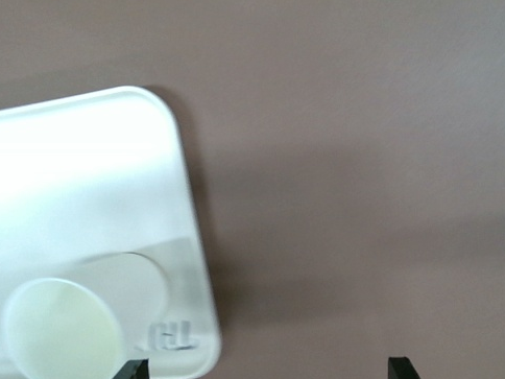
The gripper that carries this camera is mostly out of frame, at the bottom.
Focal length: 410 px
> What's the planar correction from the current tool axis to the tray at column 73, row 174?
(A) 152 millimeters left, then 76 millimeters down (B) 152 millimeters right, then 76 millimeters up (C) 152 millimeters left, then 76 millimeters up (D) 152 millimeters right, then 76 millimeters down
(C) 152 millimeters left, then 76 millimeters up
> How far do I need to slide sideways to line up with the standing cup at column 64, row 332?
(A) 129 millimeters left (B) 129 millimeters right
(A) 129 millimeters left
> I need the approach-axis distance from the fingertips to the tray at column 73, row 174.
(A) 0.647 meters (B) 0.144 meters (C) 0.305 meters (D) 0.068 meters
(B) 0.144 meters
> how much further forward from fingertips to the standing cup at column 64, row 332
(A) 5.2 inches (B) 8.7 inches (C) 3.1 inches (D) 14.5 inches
(C) 3.1 inches
